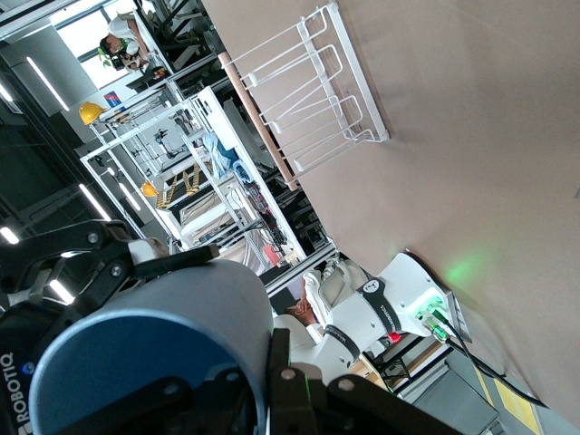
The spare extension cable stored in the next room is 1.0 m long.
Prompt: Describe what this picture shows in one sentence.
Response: A tilted view from a robot's gripper holding a blue-lined cylindrical object, with a white wire rack on a plain light brown surface, part of a white robot arm, and a cluttered workshop with shelving and a person in the background.

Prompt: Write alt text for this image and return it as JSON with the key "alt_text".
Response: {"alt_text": "Tilted gripper-camera view of a round, hollow object in black jaws, with a white wire rack, a robot arm and a busy workshop beyond"}

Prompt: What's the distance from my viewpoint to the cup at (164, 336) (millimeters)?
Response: Roughly 171 millimetres

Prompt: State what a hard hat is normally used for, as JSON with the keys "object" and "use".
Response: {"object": "hard hat", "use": "protecting the wearer's head from falling objects and knocks"}

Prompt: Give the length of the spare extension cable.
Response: 1.0 m

